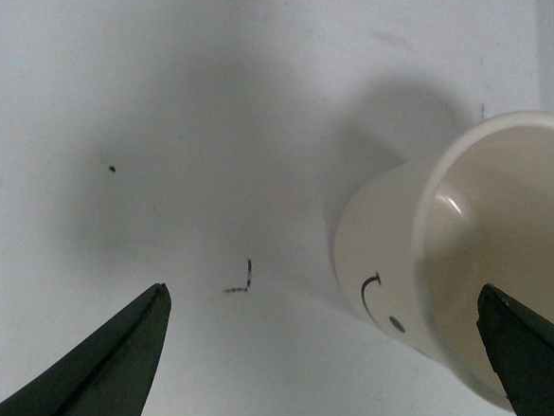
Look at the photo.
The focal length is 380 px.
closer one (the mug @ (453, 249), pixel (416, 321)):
Pixel (416, 321).
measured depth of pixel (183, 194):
180 millimetres.
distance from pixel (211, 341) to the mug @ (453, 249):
135 millimetres.
